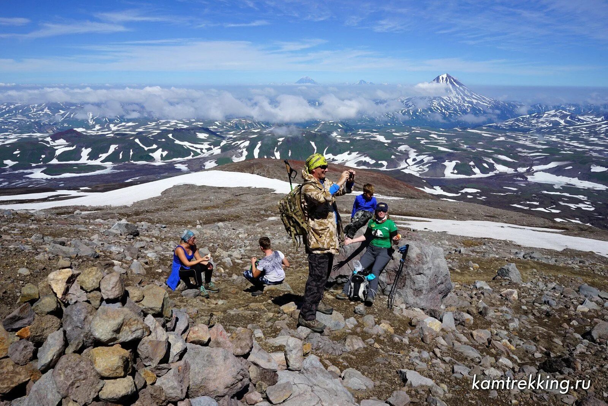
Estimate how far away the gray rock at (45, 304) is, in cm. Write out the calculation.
Opposite edges: (32, 306), (59, 306)
True span ≈ 38.2 cm
Span in pixels = 59 - 32 = 27 px
Focal length ≈ 330 px
Depth = focal length · true span / span in pixels = 330 · 38.2 / 27 = 466.9 cm
